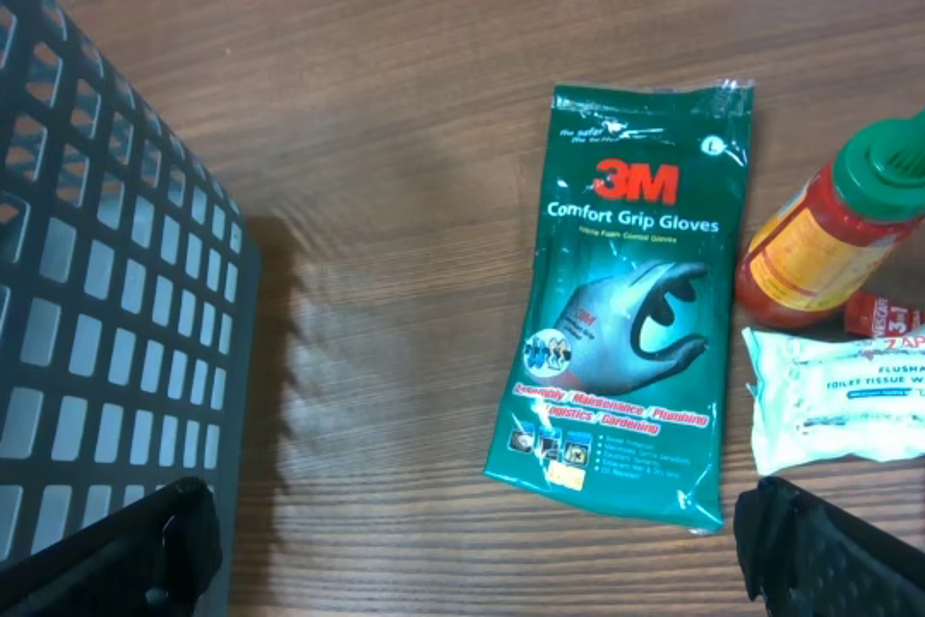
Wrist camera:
Estimate the bottle's position minus the fingertip point, component-wise along the camera axes x forward, y left, z up, in mm.
(165, -157, 62)

where is the white packet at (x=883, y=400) relative to the camera? answer as x, y, z in mm, using x forward, y left, z up.
(296, -213, -48)

What move, in mm along the camera axes (x forward, y left, z up), would bring the gripper's fingertips exactly to the green ribbed lid?
(115, -158, 88)

